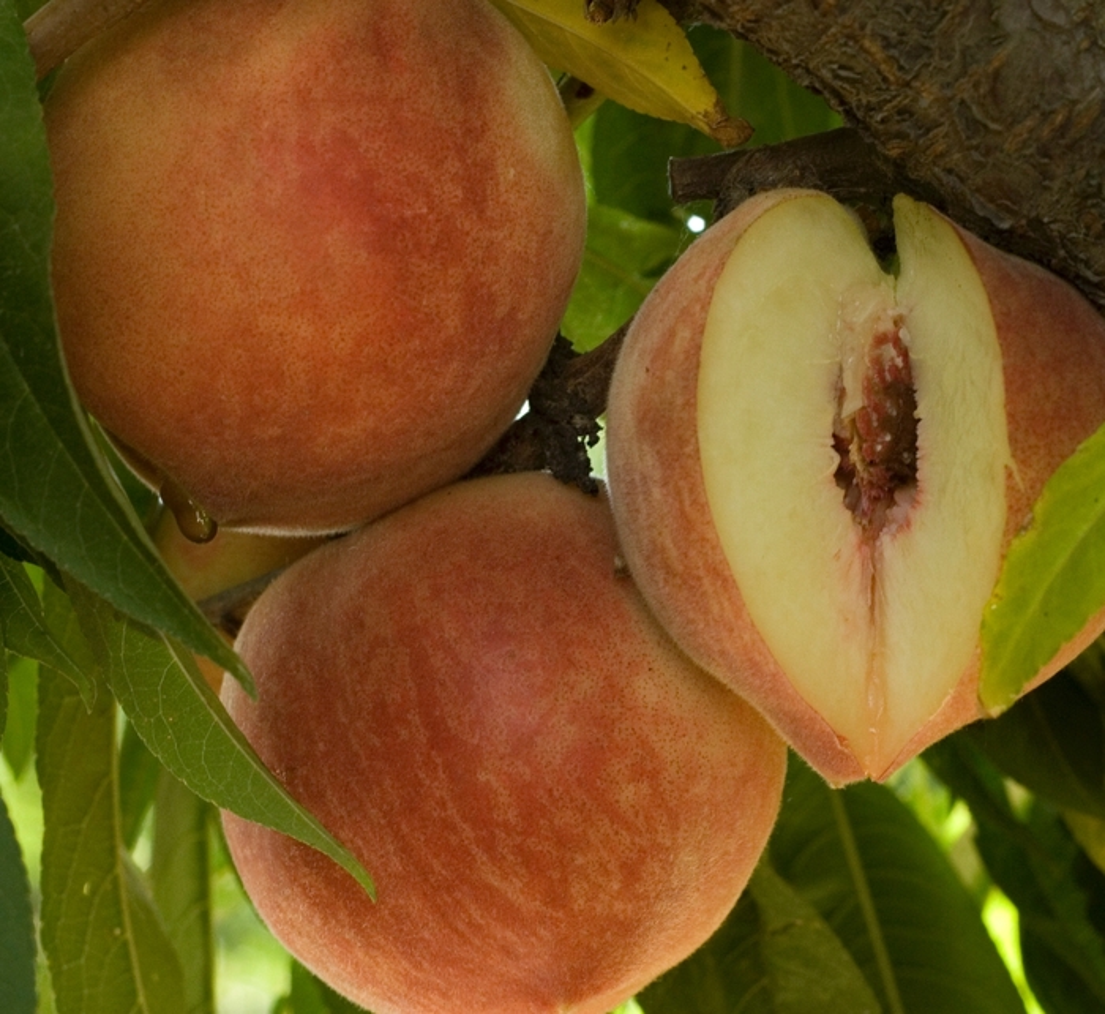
[INFO] which nearer the narrow pointed leaf at pixel column 194, row 727 vs the green leaf at pixel column 95, row 869: the narrow pointed leaf
[INFO] the small twig at pixel column 796, row 169 → the green leaf at pixel column 95, row 869 length: 17.1 cm
[INFO] the small twig at pixel column 796, row 169 depth: 28.8 cm
[INFO] depth diff pixel column 611, row 225 - pixel column 850, row 41: 14.7 cm
